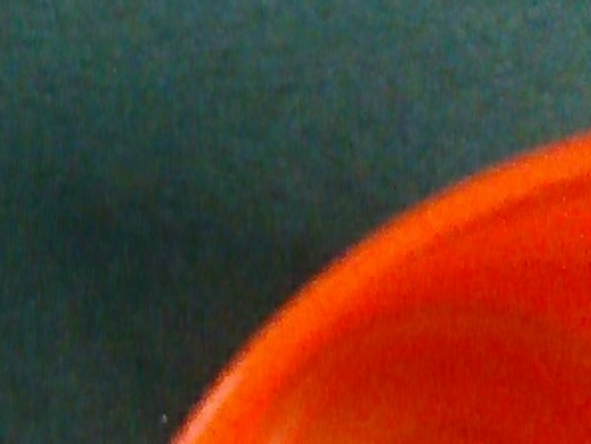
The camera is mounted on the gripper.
Estimate how far the spot at (416, 411) lies from the spot at (2, 399) in the physical scene. Use millimetres.
Answer:
51 mm.
Based on this photo, what's the distance between the spot at (566, 132) and the spot at (580, 22)? Use millimetres.
Answer:
13 mm.
What's the depth to the spot at (211, 114)? Use millimetres.
Answer:
150 mm.
What's the length of the vector from the spot at (211, 114) to the spot at (88, 263)? Use millimetres.
Answer:
24 mm.
What's the range from the camera to the spot at (2, 399)? Use millimetres.
Answer:
146 mm.
